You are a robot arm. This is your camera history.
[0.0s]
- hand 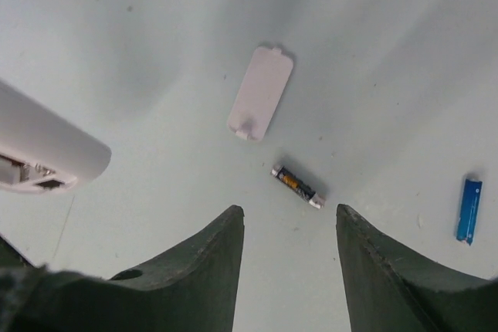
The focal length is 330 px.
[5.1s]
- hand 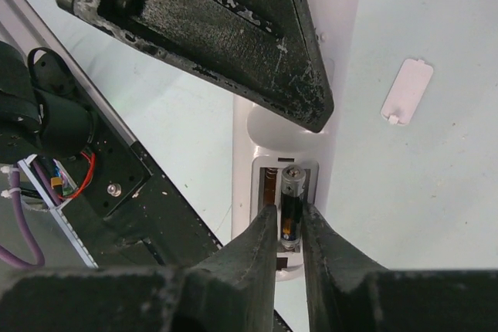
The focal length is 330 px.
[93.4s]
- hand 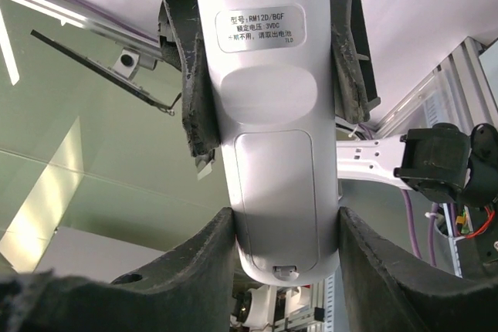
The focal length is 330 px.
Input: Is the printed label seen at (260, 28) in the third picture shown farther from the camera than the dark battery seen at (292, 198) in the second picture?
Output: Nope
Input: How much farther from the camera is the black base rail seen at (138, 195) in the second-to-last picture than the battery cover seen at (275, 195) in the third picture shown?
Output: 0.223 metres
